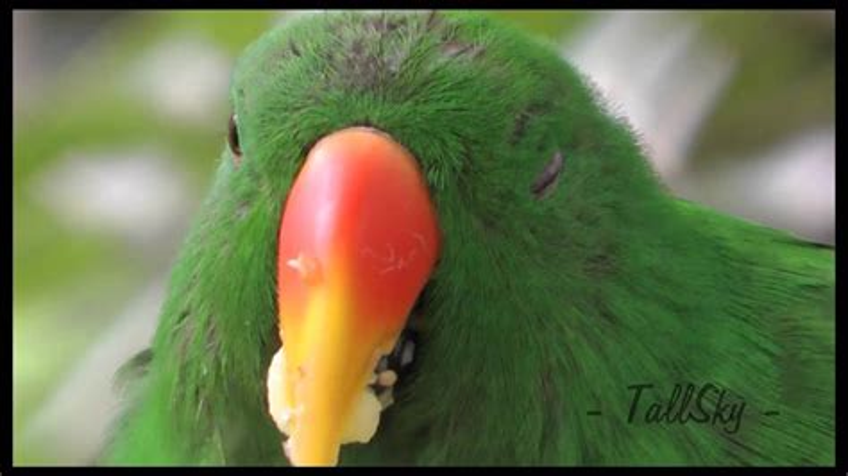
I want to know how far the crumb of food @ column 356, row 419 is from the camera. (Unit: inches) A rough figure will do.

8

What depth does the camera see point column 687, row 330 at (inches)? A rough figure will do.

8

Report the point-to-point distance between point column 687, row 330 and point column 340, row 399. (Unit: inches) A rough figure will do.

2

